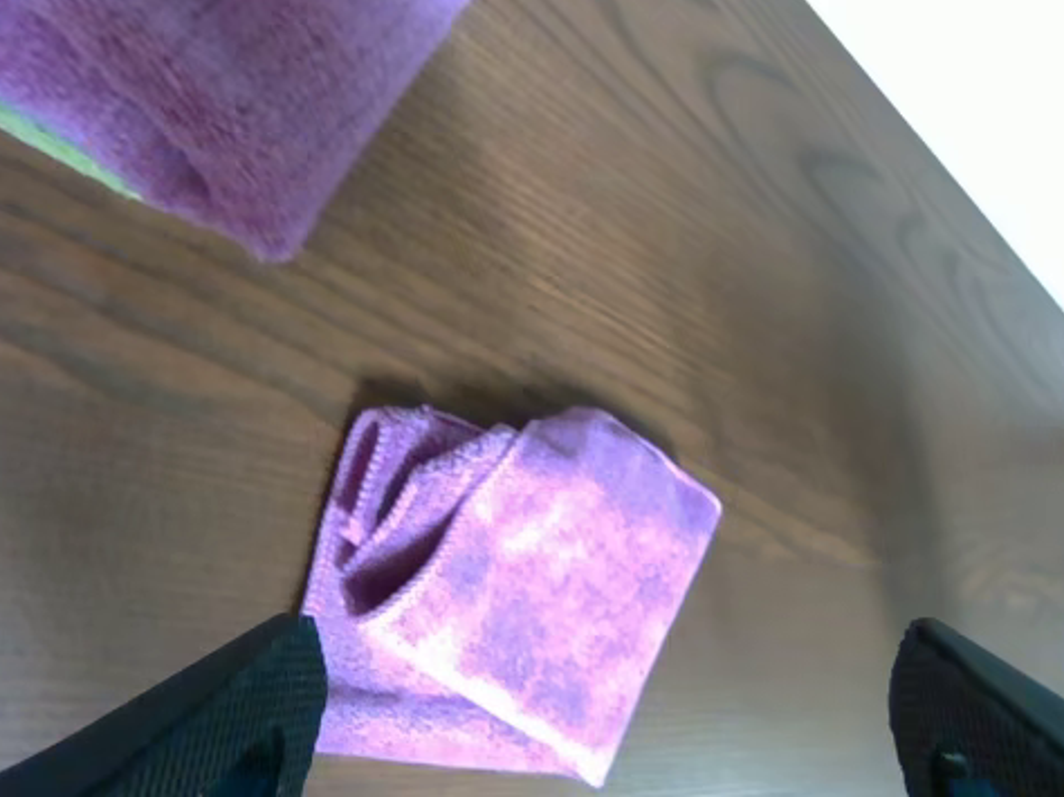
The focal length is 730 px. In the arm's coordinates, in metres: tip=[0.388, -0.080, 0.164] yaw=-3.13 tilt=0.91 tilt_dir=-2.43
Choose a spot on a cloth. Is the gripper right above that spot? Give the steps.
Cloth: at (512, 542)
Spot straight below the gripper: (190, 533)
Gap right in the image ~ 0.091 m
Gap up in the image ~ -0.006 m
Image right, in the arm's axes = (cos(yaw), sin(yaw)) = (cos(-3.13), sin(-3.13)) = (-1.000, -0.012)
Image up, in the arm's axes = (-sin(yaw), cos(yaw)) = (0.012, -1.000)
Move = gap right * image right + gap up * image up = 0.091 * (-1.000, -0.012) + (-0.006) * (0.012, -1.000) = (-0.091, 0.005) m
New position = tip + move = (0.388, -0.080) + (-0.091, 0.005) = (0.297, -0.075) m
Length of the move = sqrt((-0.091)**2 + 0.005**2) = 0.091 m
Lined up (within 0.02 m)? 0.091 >= 0.02, so no
